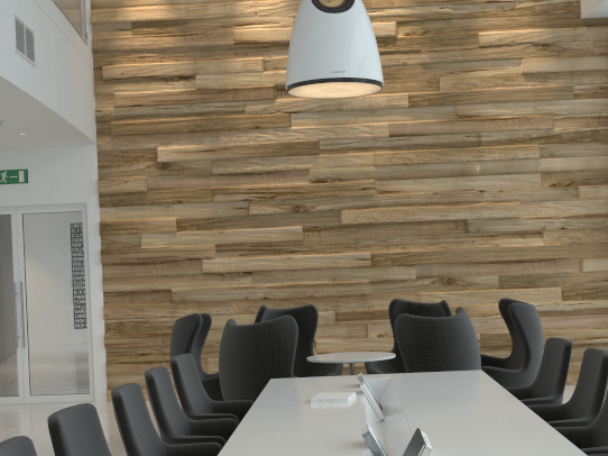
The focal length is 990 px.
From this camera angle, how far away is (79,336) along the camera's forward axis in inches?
478

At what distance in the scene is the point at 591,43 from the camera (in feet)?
38.1

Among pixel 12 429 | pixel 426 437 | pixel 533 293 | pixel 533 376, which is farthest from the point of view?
pixel 533 293

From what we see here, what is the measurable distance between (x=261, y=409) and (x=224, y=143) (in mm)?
6748

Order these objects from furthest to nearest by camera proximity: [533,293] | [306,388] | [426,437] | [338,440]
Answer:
[533,293] > [306,388] > [338,440] > [426,437]

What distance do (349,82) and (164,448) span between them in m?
4.36

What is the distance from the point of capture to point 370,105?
11799 mm

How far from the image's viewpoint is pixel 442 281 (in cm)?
1169

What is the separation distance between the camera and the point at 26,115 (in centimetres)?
980

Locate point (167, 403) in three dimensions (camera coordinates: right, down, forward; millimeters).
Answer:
(-787, 1016, 5753)

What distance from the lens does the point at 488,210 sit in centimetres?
1163

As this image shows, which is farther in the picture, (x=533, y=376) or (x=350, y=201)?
(x=350, y=201)

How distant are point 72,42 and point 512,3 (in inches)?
199

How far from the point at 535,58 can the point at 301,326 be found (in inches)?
169

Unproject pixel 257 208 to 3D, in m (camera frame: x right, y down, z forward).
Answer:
(-0.55, -0.23, 11.87)

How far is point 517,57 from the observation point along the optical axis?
11676 mm

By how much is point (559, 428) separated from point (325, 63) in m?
4.38

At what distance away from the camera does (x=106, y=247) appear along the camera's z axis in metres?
12.0

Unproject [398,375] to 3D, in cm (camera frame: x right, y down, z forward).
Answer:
(66, 103, 686)

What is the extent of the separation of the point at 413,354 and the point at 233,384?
4.58ft

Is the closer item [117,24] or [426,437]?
[426,437]

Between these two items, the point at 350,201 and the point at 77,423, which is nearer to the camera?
the point at 77,423

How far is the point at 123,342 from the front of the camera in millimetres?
11943
